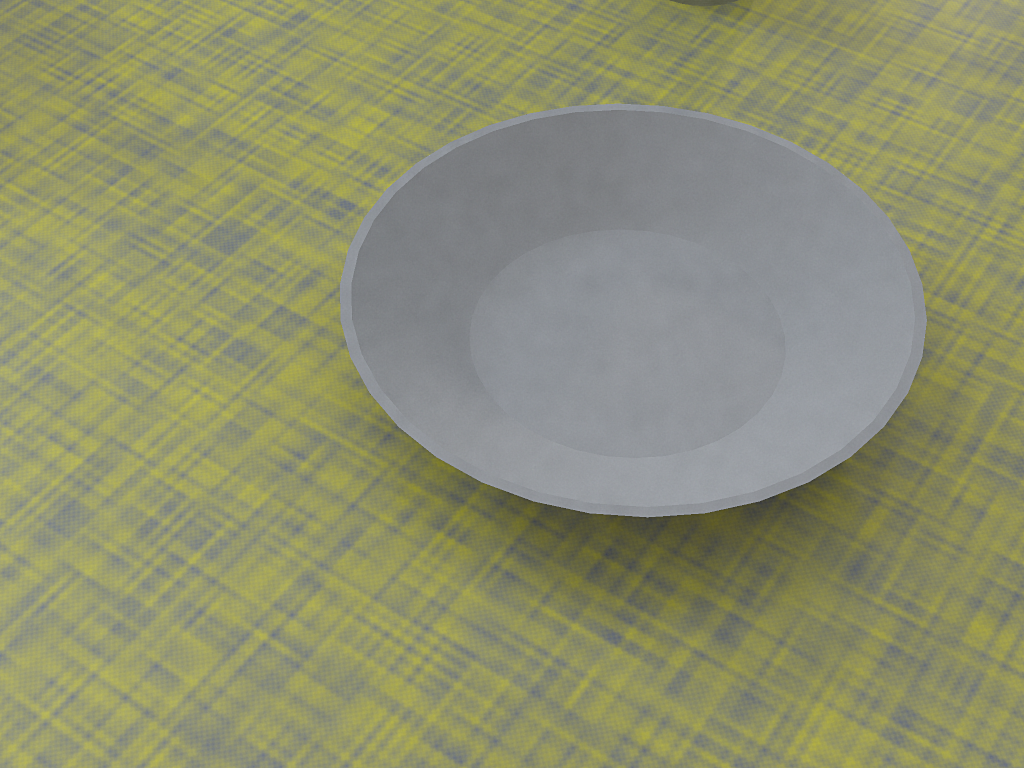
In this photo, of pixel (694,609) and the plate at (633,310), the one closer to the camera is pixel (694,609).
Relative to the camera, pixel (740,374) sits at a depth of 41.5 cm.
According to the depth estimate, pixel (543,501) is 36.1 cm from the camera.
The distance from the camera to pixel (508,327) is 42.7 cm.
